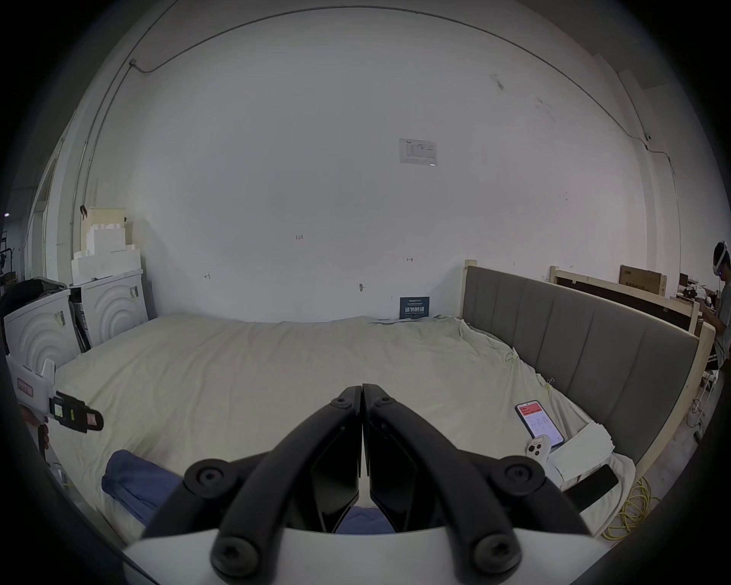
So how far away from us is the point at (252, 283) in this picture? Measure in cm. Around 115.4 cm.
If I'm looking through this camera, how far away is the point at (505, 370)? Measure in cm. Around 57.5 cm.
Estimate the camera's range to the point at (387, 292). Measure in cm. Around 120.5 cm.
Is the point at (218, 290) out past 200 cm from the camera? No.
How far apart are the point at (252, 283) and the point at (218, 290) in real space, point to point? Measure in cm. Around 26.5 cm.
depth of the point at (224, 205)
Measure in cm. Around 104.7 cm.
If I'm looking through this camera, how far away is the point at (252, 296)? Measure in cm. Around 116.8 cm.
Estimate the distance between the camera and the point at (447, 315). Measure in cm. Around 125.1 cm.
